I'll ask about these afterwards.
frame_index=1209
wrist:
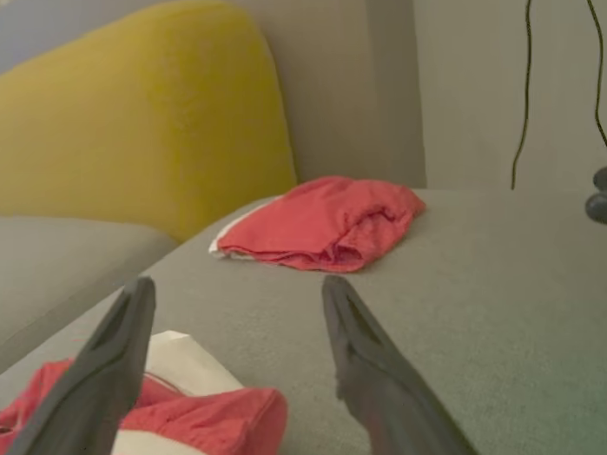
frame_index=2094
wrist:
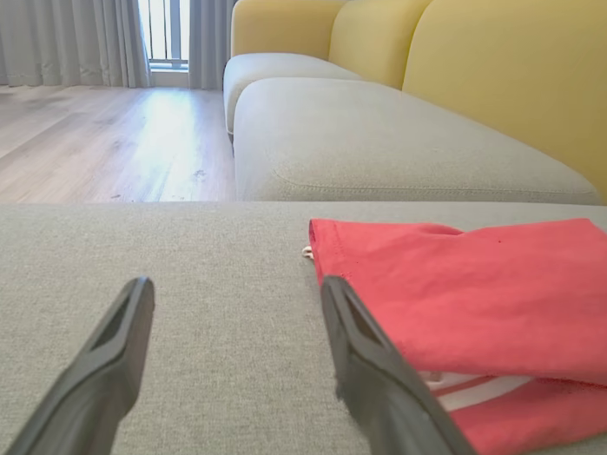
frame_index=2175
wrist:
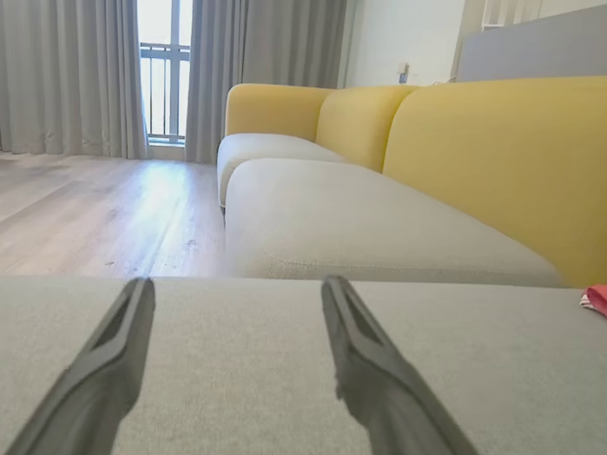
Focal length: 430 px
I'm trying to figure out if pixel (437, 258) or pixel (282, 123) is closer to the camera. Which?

pixel (437, 258)

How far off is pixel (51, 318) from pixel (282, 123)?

263.1 centimeters

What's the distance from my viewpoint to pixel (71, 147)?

349.2 centimeters

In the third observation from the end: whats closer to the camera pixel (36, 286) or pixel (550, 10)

pixel (36, 286)

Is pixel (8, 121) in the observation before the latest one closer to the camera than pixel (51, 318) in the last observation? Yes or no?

no

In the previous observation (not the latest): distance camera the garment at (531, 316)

22.9 centimeters

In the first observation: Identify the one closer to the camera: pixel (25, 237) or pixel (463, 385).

pixel (463, 385)

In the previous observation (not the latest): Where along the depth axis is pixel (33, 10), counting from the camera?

309.4 centimeters

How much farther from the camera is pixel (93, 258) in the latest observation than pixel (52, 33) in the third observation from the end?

26.2 centimeters

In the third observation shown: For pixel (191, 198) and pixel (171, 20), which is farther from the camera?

pixel (171, 20)

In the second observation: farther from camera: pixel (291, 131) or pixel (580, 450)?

pixel (291, 131)

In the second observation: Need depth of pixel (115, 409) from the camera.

6.9 centimeters

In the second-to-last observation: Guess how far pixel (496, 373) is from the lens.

19.7 centimeters

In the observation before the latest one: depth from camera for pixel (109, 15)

322.9 centimeters

